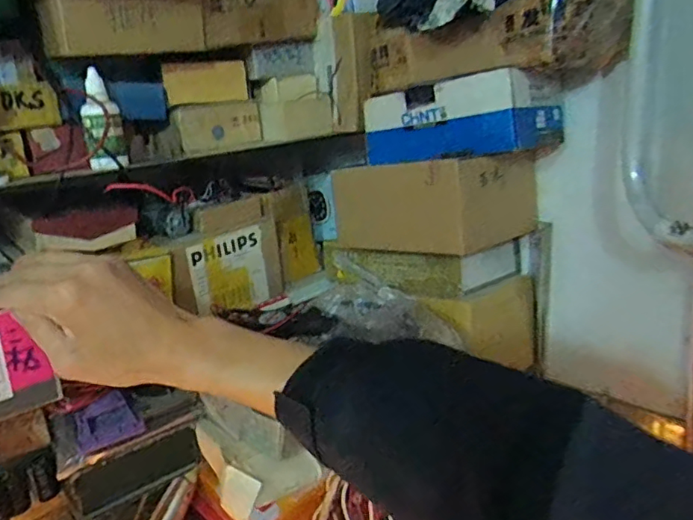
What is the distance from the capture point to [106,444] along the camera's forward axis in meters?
0.469

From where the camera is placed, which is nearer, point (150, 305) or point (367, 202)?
point (150, 305)

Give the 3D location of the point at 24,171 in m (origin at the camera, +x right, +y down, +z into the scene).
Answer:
(-0.305, -0.084, 0.491)

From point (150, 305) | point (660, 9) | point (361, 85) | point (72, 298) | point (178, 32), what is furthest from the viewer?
point (361, 85)

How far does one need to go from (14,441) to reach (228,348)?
0.274 meters

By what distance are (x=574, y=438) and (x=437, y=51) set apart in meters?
0.400

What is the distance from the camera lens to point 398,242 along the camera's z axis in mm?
590

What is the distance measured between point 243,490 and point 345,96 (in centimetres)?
44.9

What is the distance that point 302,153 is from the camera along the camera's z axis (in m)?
0.760

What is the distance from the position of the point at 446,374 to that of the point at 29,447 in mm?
403

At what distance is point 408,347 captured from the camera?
36.9 cm

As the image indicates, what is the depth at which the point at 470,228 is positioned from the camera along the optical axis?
55.0 cm

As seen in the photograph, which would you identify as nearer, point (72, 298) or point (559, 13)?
point (72, 298)

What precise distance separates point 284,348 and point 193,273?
264mm

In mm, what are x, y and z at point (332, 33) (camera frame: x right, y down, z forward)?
(-17, -272, 656)

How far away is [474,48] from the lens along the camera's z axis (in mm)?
535

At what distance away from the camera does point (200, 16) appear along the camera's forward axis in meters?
0.539

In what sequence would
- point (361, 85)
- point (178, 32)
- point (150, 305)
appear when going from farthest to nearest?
point (361, 85) > point (178, 32) > point (150, 305)

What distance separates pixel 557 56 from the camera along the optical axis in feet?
1.597

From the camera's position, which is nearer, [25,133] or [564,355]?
[25,133]

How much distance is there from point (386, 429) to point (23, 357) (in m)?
0.289

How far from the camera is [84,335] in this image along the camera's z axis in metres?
0.359

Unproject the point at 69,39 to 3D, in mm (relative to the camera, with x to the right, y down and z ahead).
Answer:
(-253, -202, 479)
